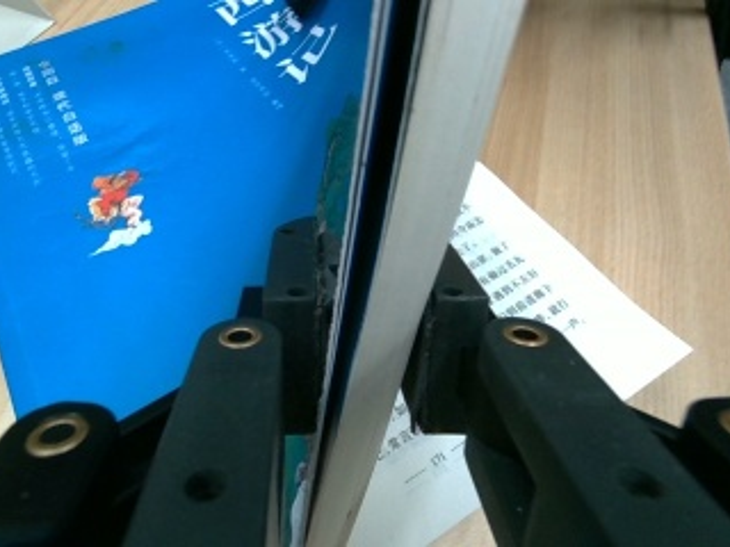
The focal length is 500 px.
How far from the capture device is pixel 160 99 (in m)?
0.184

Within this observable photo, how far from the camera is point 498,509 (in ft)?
0.243

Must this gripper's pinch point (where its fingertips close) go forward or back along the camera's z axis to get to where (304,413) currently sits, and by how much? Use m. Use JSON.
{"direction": "back", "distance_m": 0.030}

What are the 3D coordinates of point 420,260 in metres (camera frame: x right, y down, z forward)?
(0.008, -0.002, 0.070)

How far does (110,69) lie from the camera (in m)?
0.192

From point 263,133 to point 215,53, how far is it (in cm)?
5.1

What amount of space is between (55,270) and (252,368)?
0.108 meters

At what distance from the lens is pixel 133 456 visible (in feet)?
0.211

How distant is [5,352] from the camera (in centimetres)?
12.4

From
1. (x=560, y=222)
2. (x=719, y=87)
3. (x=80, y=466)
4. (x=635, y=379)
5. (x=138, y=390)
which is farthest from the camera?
(x=719, y=87)

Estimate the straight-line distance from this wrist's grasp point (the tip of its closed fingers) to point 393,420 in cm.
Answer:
6.3

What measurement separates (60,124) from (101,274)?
7.6 cm

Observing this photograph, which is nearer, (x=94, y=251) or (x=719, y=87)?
(x=94, y=251)

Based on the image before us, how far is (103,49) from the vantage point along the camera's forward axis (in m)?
0.198

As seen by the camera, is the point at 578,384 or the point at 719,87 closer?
the point at 578,384

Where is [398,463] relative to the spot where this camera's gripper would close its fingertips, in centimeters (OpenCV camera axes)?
(1.0, 5.5, 3.8)

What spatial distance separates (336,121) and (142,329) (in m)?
0.094

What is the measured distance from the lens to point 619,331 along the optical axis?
0.591ft

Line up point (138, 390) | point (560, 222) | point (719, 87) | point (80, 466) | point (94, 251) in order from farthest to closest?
point (719, 87) > point (560, 222) > point (94, 251) > point (138, 390) > point (80, 466)

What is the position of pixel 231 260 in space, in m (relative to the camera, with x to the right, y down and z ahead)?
(-0.040, -0.004, 0.145)

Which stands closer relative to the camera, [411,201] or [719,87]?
[411,201]

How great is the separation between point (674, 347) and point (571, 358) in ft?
0.427

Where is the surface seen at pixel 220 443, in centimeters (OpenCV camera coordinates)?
(-1.6, 1.9, 5.5)

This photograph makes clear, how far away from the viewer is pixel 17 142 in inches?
6.70

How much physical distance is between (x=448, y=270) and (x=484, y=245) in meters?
0.111

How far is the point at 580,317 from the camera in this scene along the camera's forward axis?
0.182 metres

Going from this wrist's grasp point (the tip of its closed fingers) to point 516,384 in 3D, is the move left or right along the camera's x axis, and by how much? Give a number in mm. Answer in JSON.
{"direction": "right", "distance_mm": 20}
